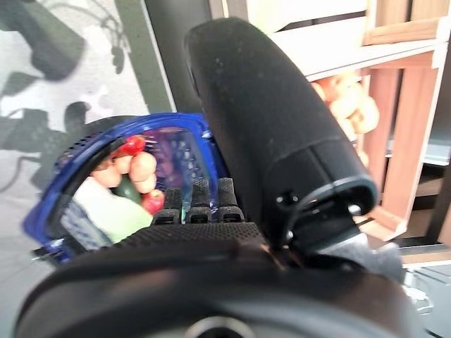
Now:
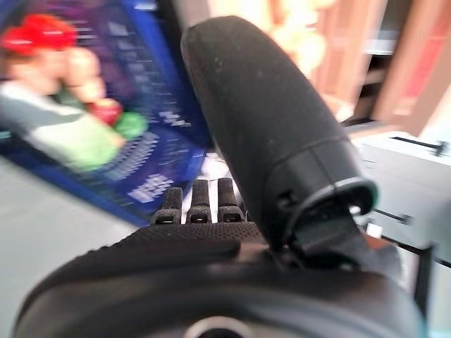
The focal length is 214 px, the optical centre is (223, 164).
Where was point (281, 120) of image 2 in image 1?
on the gripper
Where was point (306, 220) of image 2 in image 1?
on the gripper
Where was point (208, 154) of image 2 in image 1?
hidden
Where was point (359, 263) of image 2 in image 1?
on the gripper
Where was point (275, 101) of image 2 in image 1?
on the gripper
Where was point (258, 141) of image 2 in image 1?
on the gripper
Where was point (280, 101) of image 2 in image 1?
on the gripper
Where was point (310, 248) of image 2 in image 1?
on the gripper
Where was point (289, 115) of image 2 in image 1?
on the gripper
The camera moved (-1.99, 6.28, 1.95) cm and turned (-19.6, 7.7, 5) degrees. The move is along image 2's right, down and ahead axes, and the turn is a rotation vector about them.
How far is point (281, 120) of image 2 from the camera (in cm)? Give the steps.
Same point in image 1: it moves with the camera, so can't triangulate
Depth ≈ 6.1 cm
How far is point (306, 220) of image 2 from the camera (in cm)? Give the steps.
Same point in image 1: it moves with the camera, so can't triangulate
Depth ≈ 6.2 cm
